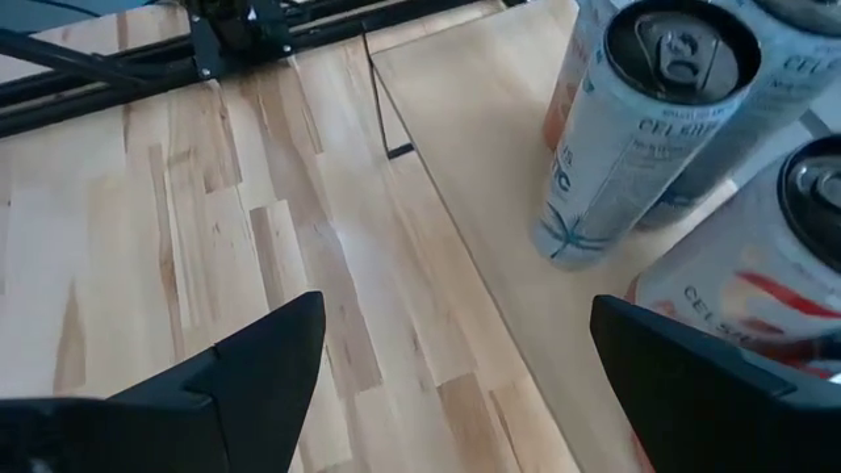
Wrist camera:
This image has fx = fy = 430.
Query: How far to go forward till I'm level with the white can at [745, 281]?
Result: approximately 3.5 cm
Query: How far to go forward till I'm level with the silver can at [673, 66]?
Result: approximately 6.8 cm
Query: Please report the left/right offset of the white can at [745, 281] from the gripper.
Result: right 9.8 cm
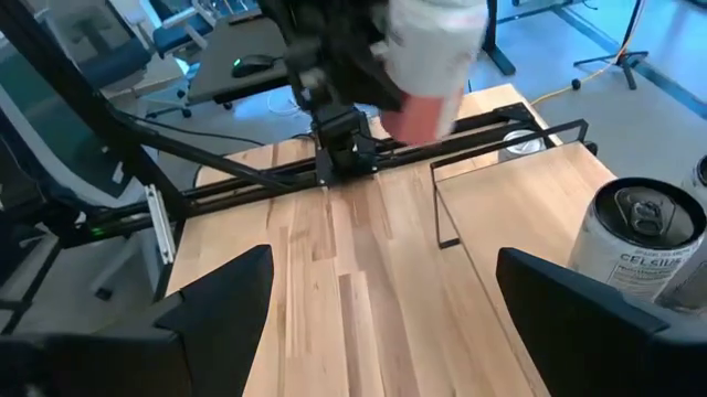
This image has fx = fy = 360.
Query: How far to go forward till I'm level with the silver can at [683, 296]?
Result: approximately 12.7 cm
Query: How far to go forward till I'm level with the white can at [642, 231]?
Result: approximately 8.6 cm
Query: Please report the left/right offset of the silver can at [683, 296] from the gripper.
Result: right 22.9 cm
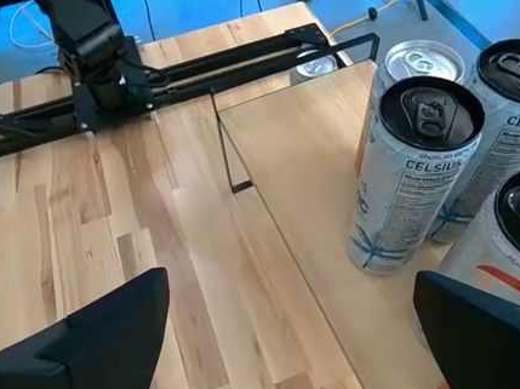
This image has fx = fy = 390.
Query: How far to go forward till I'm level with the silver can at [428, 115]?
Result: approximately 11.6 cm
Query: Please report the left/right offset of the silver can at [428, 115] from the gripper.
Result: right 7.5 cm
